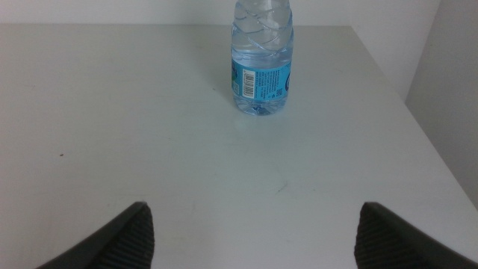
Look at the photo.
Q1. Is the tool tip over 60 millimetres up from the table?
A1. Yep.

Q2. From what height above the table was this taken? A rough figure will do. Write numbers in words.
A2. Two hundred thirteen millimetres.

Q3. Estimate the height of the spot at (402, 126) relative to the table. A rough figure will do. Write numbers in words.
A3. Zero millimetres.

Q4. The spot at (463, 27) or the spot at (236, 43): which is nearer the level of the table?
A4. The spot at (463, 27).

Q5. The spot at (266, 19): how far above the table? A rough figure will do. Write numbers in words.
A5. One hundred two millimetres.

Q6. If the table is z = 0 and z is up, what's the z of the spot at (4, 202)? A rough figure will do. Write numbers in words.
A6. Zero millimetres.

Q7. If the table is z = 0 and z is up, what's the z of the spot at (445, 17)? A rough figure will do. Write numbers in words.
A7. Twenty-four millimetres.

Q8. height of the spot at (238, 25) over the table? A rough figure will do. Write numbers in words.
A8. Ninety-four millimetres.

